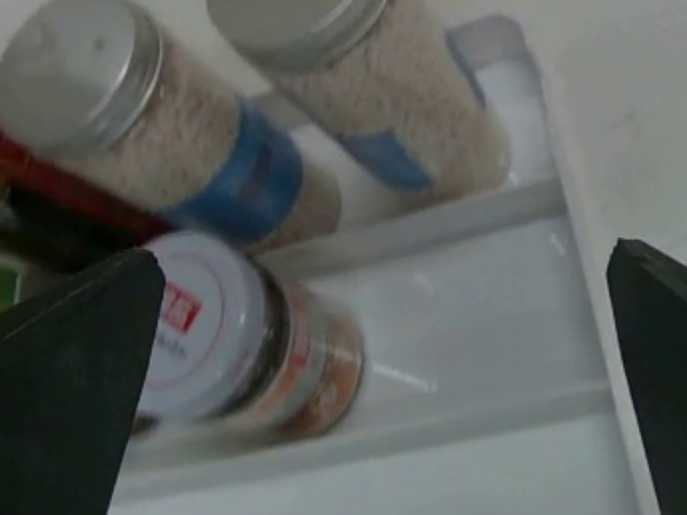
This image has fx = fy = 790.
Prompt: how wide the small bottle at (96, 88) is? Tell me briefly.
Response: 5.3 centimeters, roughly.

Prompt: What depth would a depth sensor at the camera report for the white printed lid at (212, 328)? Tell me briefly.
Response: 25.3 centimeters, roughly.

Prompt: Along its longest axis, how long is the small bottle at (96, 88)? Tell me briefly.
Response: Around 14.0 centimeters, longest side.

